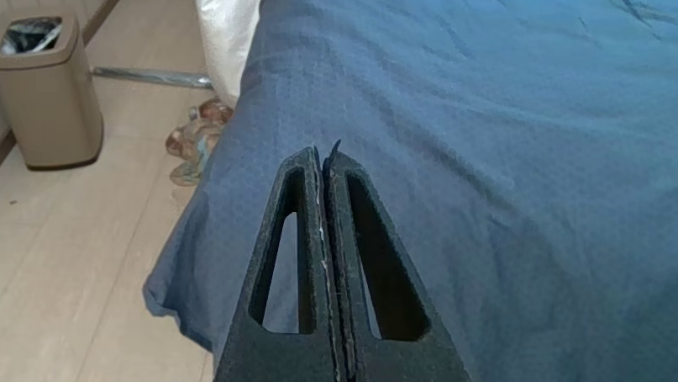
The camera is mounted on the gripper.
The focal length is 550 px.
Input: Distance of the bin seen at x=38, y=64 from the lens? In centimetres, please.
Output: around 113 centimetres
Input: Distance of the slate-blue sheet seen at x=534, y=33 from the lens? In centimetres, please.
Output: around 54 centimetres
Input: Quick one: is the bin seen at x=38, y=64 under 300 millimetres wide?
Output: yes
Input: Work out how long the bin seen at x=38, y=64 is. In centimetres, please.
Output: around 38 centimetres
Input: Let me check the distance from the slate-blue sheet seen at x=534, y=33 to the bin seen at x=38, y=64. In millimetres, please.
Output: around 960 millimetres
